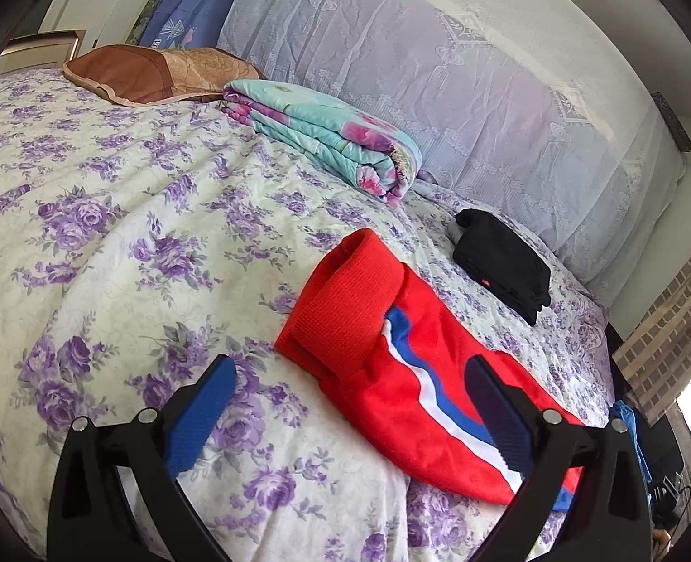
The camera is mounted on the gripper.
<question>Locate a flowered bedspread and estimate the distance from the camera (millimeters).</question>
<answer>(125, 236), 124 mm</answer>
<question>Where in the image do you see a rolled teal floral quilt, and how far from the camera (in millimeters)?</question>
<answer>(333, 137), 466 mm</answer>
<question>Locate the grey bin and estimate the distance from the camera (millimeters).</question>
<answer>No grey bin visible.</answer>
<question>Find a folded black garment. Give the pixel, then the depth in millimeters.</question>
<answer>(506, 264), 503 mm</answer>
